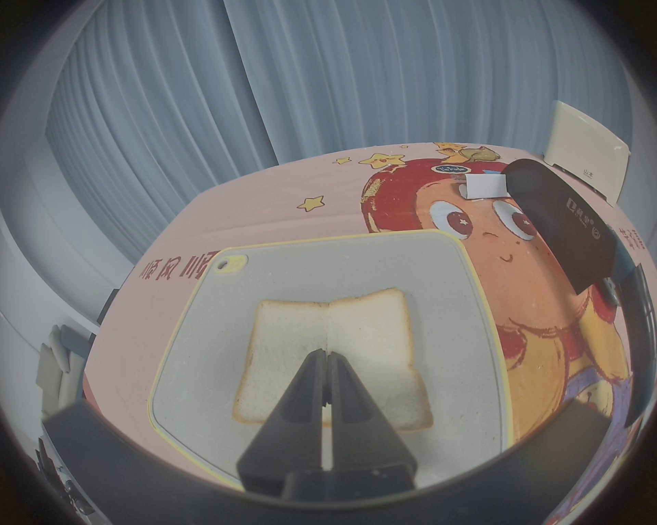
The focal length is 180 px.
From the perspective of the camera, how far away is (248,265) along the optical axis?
0.17 m

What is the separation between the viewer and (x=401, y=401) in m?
0.07

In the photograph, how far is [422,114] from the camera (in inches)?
23.30

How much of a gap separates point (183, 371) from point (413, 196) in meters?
0.29

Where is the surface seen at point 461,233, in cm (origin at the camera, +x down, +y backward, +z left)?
(-2.6, -13.9, -12.2)

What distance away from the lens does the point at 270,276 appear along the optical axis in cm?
15.2

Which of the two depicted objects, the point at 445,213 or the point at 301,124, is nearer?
the point at 445,213

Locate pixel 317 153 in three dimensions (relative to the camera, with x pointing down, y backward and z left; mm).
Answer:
(-533, -791, 50)

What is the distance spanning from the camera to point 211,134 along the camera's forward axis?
28.44 inches

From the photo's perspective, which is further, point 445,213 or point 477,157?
point 477,157

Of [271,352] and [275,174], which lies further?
[275,174]

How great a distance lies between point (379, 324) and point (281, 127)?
93.7 centimetres

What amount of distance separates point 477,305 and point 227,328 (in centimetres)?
18.2

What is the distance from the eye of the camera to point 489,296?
9.6 centimetres

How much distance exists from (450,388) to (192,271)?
0.894 ft

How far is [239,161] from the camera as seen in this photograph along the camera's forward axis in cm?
84.4

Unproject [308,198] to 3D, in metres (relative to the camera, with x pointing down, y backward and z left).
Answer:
(-0.089, -0.240, 0.028)

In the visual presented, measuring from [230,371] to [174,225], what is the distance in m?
0.43

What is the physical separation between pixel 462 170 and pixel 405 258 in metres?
0.22

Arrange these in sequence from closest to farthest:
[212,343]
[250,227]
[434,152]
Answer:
1. [212,343]
2. [250,227]
3. [434,152]

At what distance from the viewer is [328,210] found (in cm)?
20.6

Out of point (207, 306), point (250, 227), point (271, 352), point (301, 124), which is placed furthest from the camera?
point (301, 124)

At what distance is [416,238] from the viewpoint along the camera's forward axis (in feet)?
0.47
